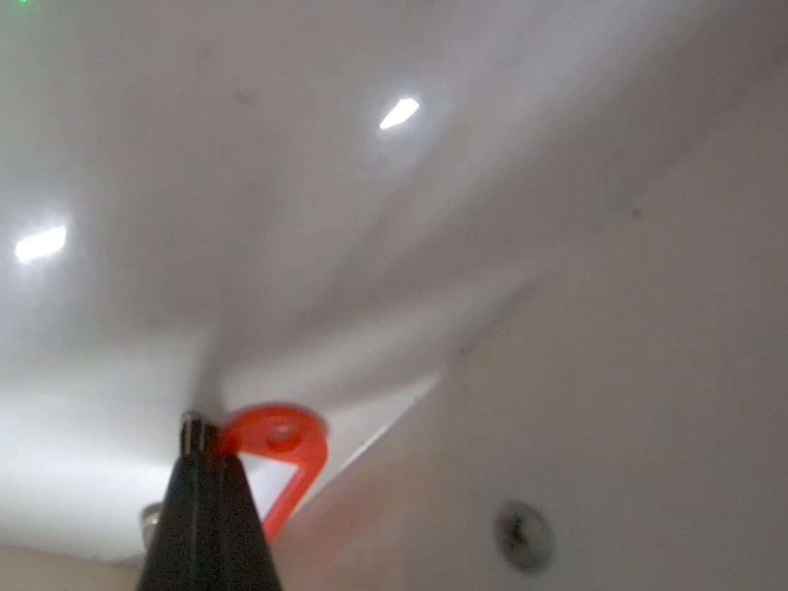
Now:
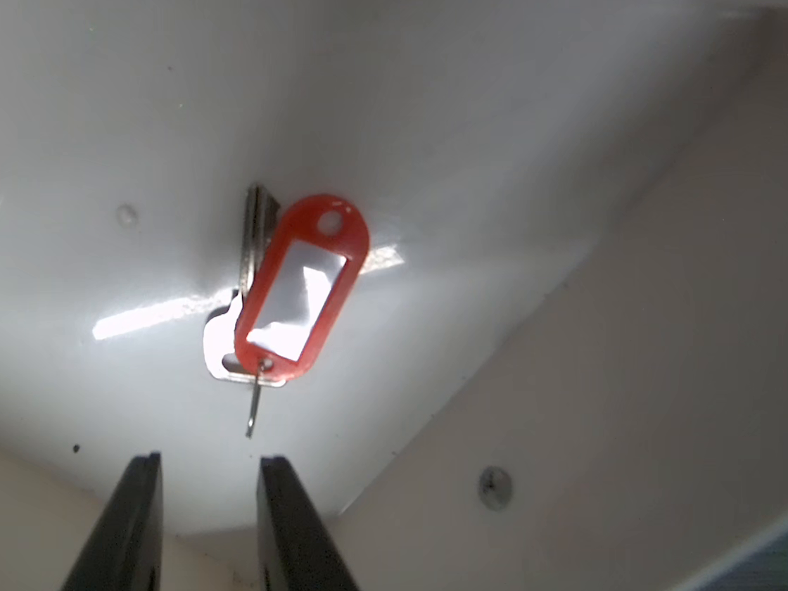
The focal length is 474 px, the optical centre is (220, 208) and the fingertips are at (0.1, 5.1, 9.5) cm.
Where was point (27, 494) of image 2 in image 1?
out of view
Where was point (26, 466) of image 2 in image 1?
out of view
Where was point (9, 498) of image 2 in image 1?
out of view
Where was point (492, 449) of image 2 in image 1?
[511, 471]
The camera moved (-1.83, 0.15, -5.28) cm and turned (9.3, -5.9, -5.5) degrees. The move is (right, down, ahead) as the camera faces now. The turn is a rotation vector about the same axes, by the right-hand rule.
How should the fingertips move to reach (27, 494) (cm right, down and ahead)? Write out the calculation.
Same point in image 1: out of view, so can't triangulate
Depth ≈ 15.1 cm
Right of the camera ≈ -6.1 cm
Down from the camera ≈ 8.5 cm
Offset = (right, down, depth) − fingertips = (-6.1, 8.5, 15.1) − (0.1, 5.1, 9.5) = (-6.2, 3.4, 5.6) cm
If I closed now, would that point be between the fingertips? no
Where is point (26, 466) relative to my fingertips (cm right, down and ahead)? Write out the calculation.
Same point in image 1: out of view, so can't triangulate
Depth ≈ 15.5 cm
Right of the camera ≈ -6.3 cm
Down from the camera ≈ 7.9 cm
Offset = (right, down, depth) − fingertips = (-6.3, 7.9, 15.5) − (0.1, 5.1, 9.5) = (-6.4, 2.8, 6.0) cm
If I closed now, would that point be between the fingertips? no
